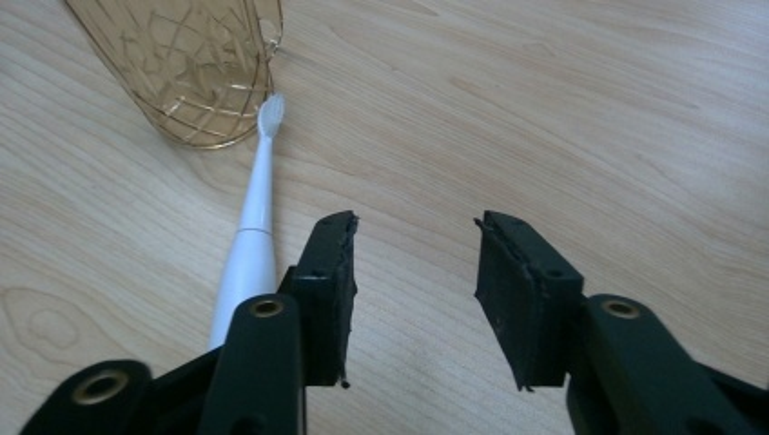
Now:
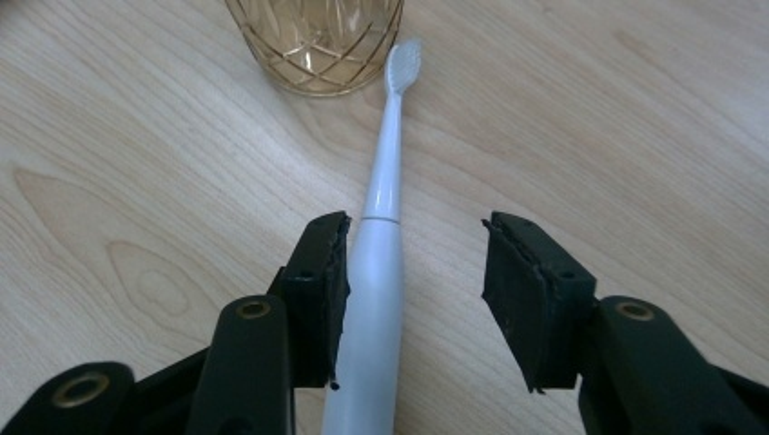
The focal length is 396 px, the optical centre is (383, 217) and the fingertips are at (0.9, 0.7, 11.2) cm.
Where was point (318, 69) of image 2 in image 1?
[199, 123]
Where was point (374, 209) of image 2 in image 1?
[247, 223]
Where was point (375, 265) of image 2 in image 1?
[247, 269]
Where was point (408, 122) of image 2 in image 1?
[284, 160]
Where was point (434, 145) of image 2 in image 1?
[307, 175]
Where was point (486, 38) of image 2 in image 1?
[348, 93]
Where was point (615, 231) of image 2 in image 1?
[466, 223]
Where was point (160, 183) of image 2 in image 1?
[61, 233]
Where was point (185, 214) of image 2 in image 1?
[83, 256]
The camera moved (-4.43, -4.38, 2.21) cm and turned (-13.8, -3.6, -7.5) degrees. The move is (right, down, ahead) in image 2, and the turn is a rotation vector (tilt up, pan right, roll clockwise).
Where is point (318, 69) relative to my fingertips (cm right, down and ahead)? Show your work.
Same point in image 1: (199, 123)
Lens distortion: small
Without the rotation = (199, 123) rotated by (13.8, 3.6, 7.5) degrees = (233, -6)
Parallax in x = 233 - 318 = -85 px
Pixels from centre = 233 - 383 = -150 px
Depth = (focal length · move right - pixels from centre · move ahead) / parallax = (396 · (-4.43) - (-150) · 2.21) / (-85) = (-1754.28 - (-331.5)) / (-85) = -1422.78 / (-85) = 16.7 cm
Right of the camera = (x - centre x) · depth / focal length = (318 - 383) · 16.7 / 396 = -2.7 cm
Down from the camera = (y - centre y) · depth / focal length = (69 - 217) · 16.7 / 396 = -6.2 cm
From the fingertips = (right, down, depth) - fingertips = (-2.7, -6.2, 16.7) - (0.9, 0.7, 11.2) = (-3.6, -6.9, 5.5) cm
Between the fingers? no
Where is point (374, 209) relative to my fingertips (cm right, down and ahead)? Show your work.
Same point in image 1: (247, 223)
Lens distortion: small
Without the rotation = (247, 223) rotated by (13.8, 3.6, 7.5) degrees = (277, 110)
Parallax in y = 110 - 209 = -99 px
Pixels from centre = 110 - 217 = -107 px
Depth = (focal length · move down - pixels from centre · move ahead) / parallax = (396 · (-4.38) - (-107) · 2.21) / (-99) = (-1734.48 - (-236.47)) / (-99) = -1498.01 / (-99) = 15.1 cm
Right of the camera = (x - centre x) · depth / focal length = (374 - 383) · 15.1 / 396 = -0.3 cm
Down from the camera = (y - centre y) · depth / focal length = (209 - 217) · 15.1 / 396 = -0.3 cm
From the fingertips = (right, down, depth) - fingertips = (-0.3, -0.3, 15.1) - (0.9, 0.7, 11.2) = (-1.2, -1.0, 3.9) cm
Between the fingers? no
